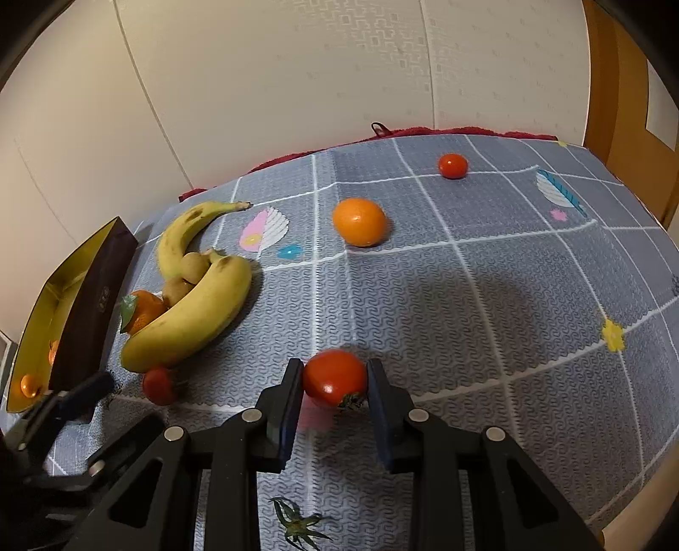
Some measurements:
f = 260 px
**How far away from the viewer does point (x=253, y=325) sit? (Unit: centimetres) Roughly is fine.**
The depth of point (x=253, y=325) is 17 centimetres.

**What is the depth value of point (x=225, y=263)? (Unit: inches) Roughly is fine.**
Relative to the camera, point (x=225, y=263) sits at a depth of 7 inches.

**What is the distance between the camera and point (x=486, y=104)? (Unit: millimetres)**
Point (x=486, y=104) is at a depth of 264 millimetres.

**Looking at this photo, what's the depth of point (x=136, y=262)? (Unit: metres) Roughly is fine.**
Along the camera's viewing axis, point (x=136, y=262) is 0.26 metres out.

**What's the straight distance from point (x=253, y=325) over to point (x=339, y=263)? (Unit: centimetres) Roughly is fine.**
As the crow flies, point (x=253, y=325) to point (x=339, y=263) is 7 centimetres.

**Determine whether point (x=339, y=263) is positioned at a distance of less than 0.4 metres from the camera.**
yep

